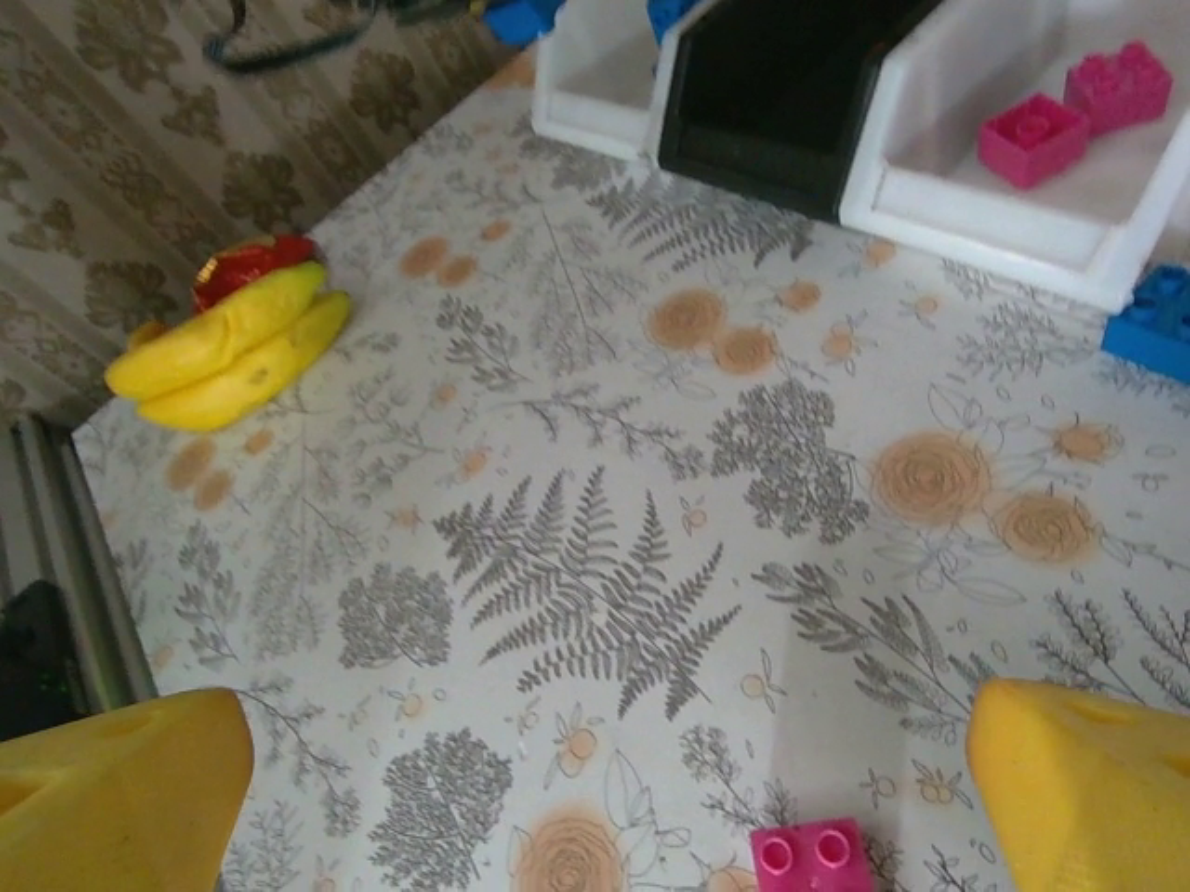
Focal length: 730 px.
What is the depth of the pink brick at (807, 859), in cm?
20.7
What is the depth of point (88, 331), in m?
0.59
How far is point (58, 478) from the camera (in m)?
0.52
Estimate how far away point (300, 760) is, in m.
0.31
